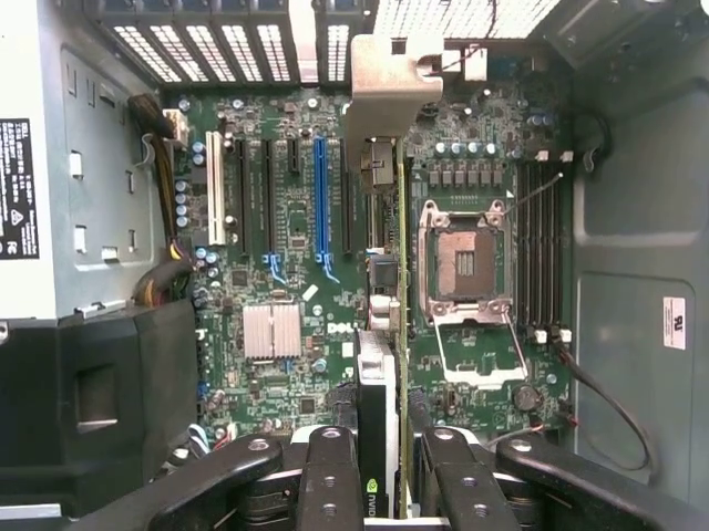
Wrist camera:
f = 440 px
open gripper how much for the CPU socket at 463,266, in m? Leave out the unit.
0.077
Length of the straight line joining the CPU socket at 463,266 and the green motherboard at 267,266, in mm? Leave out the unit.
159
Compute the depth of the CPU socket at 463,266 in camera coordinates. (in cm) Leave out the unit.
35.6
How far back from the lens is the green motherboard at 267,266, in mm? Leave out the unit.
349
